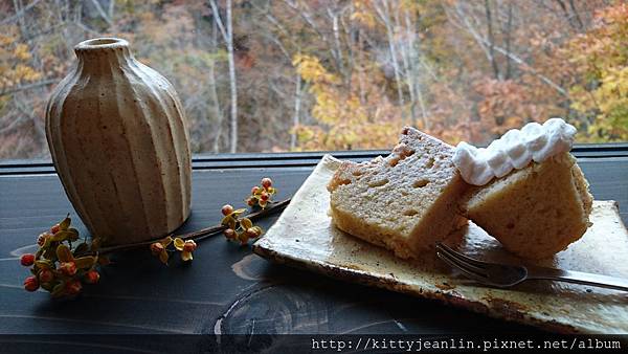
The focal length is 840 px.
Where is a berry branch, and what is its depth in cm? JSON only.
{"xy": [87, 256], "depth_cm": 51.2}
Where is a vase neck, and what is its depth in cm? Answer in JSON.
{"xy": [103, 52], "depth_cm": 50.4}
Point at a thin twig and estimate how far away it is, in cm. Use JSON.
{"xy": [201, 231], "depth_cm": 55.4}
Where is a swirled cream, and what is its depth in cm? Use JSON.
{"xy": [513, 151], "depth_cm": 48.4}
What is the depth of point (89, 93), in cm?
50.1
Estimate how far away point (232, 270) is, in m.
0.517
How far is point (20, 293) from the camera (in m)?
0.498
